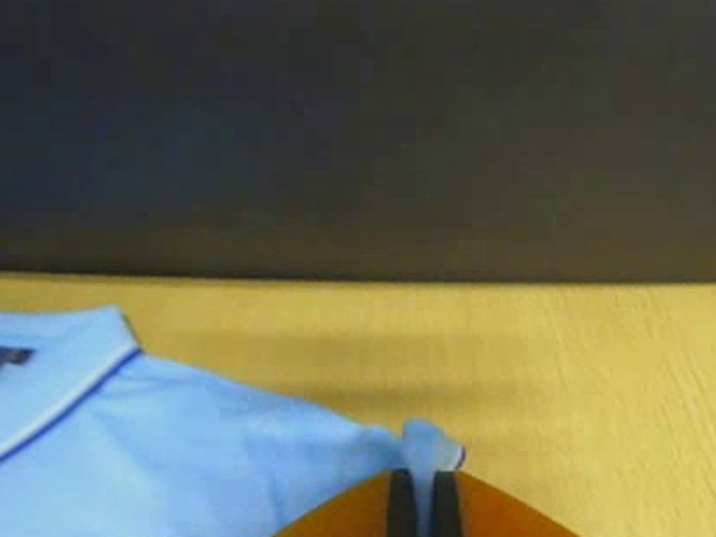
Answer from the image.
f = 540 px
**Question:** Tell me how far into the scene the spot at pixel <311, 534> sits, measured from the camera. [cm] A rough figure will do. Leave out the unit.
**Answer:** 10

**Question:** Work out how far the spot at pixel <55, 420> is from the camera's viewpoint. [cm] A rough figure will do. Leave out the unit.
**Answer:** 20

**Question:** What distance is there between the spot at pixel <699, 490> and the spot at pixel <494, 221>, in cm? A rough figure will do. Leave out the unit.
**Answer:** 18

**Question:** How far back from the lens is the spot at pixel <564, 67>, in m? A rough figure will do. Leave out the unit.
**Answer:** 0.19

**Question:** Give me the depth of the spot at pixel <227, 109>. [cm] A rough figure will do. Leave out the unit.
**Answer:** 22

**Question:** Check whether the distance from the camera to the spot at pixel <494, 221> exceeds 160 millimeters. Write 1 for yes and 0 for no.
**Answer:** 1

